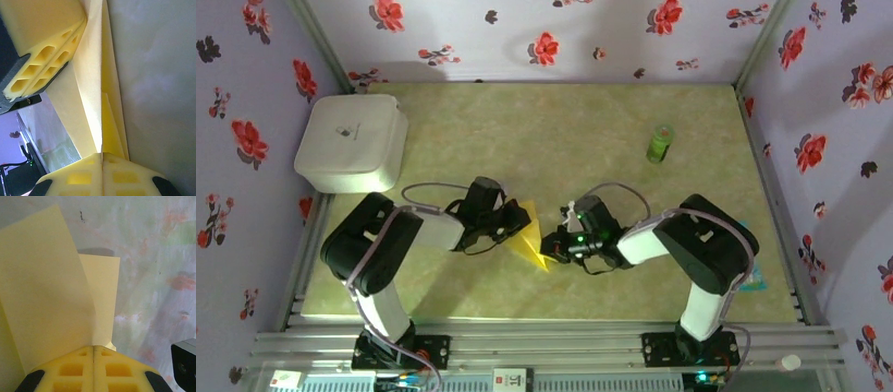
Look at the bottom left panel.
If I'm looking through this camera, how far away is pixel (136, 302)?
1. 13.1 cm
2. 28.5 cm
1

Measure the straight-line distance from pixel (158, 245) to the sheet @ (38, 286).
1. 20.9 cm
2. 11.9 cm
2

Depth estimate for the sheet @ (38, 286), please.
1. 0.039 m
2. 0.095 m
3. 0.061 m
3

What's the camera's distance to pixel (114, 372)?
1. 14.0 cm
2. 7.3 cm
2

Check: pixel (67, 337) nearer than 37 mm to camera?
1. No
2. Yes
1

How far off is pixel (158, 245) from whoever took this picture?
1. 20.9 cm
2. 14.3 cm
2

